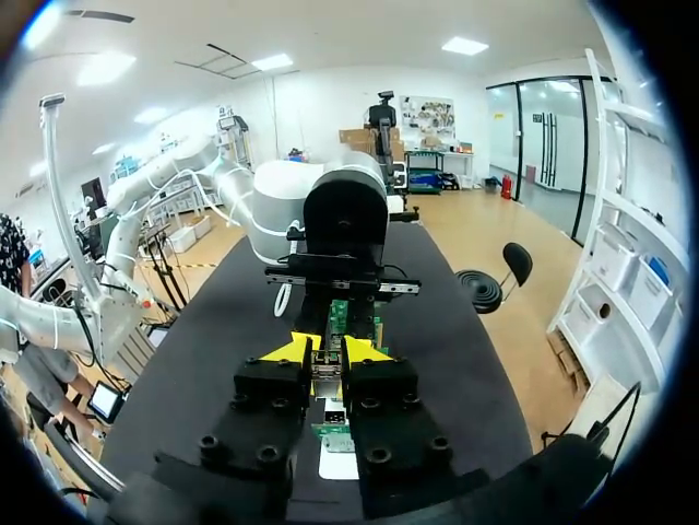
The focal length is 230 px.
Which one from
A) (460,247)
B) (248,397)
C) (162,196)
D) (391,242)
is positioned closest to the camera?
(248,397)

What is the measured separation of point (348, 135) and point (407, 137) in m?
1.255

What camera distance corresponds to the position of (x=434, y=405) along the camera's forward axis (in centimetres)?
25.4

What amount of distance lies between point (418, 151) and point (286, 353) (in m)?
4.383

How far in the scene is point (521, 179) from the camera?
3195mm

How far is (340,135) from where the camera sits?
3439 millimetres

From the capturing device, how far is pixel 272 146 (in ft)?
12.589

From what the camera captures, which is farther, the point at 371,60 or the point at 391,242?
the point at 371,60

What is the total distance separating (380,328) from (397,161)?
12.101ft

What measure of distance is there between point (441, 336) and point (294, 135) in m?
4.218

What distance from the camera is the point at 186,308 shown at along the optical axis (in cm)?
49.7

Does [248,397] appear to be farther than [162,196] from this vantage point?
No

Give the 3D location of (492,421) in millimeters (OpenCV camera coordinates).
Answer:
(215, 228, 200)

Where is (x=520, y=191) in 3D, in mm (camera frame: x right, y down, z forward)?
(3550, -1232, 3273)

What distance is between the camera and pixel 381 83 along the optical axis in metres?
3.281

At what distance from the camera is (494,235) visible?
7.255ft

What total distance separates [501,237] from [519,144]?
7.925 feet

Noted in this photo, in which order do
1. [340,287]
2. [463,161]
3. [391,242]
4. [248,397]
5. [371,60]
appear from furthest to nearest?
[463,161] → [371,60] → [391,242] → [340,287] → [248,397]

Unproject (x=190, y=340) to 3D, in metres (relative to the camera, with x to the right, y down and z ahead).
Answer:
(-0.313, 0.183, 0.402)

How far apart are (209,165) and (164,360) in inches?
17.67

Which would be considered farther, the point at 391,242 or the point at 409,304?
the point at 391,242

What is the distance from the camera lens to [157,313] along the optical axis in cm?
156.7

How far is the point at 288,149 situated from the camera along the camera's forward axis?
12.672ft
